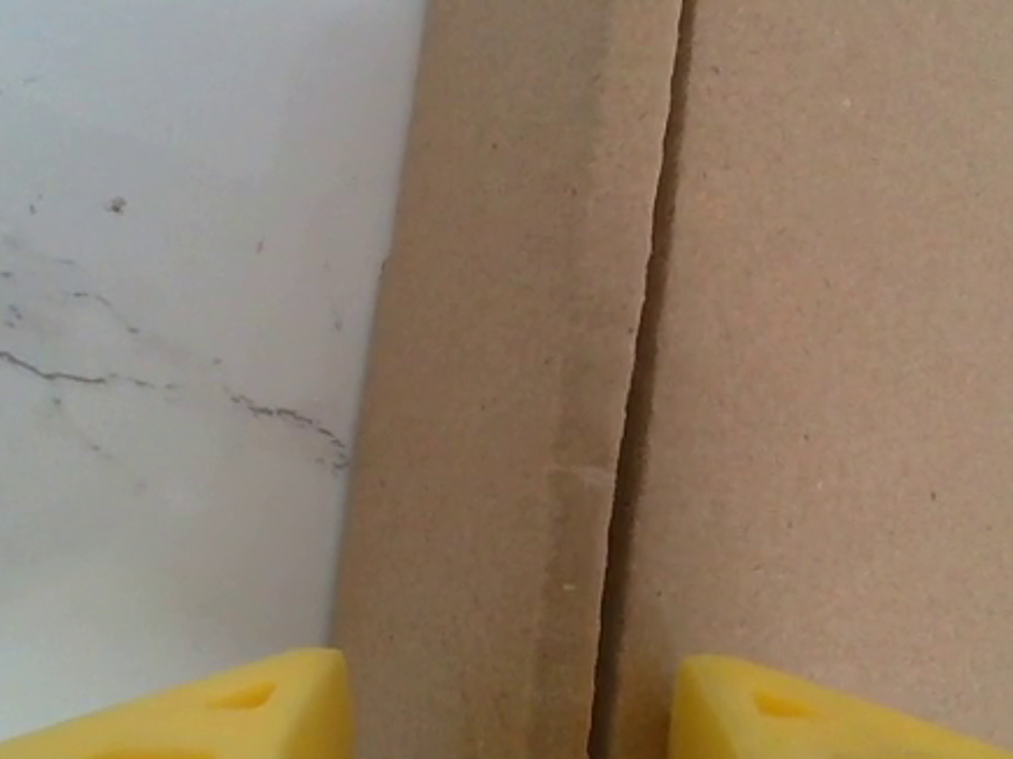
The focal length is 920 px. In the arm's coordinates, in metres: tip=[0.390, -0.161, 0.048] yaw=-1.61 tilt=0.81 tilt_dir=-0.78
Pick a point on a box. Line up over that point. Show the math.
Box: pixel (748, 140)
Where the gripper would land: (513, 699)
Offset right in the picture: about 0.020 m
Offset up in the picture: about 0.060 m
Picture right, in the arm's axes = (cos(yaw), sin(yaw)) = (cos(-1.61), sin(-1.61)) = (-0.039, -0.999)
Picture up, in the arm's axes = (-sin(yaw), cos(yaw)) = (0.999, -0.039)
Move = offset right * picture right + offset up * picture up = 0.020 * (-0.039, -0.999) + 0.060 * (0.999, -0.039) = (0.059, -0.022) m
New position = tip + move = (0.390, -0.161) + (0.059, -0.022) = (0.449, -0.183) m
Distance to move = sqrt(0.059^2 + (-0.022)^2) = 0.063 m
Lined up already (within 0.02 m)? 0.063 >= 0.02, so no
